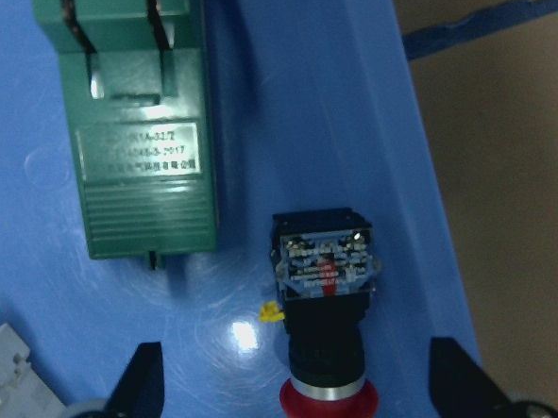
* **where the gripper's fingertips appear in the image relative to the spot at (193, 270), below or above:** below
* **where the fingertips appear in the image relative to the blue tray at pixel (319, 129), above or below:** below
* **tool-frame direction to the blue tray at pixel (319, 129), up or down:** up
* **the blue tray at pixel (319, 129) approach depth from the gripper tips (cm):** 2
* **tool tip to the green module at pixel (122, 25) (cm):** 12
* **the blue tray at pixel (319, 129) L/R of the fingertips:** right
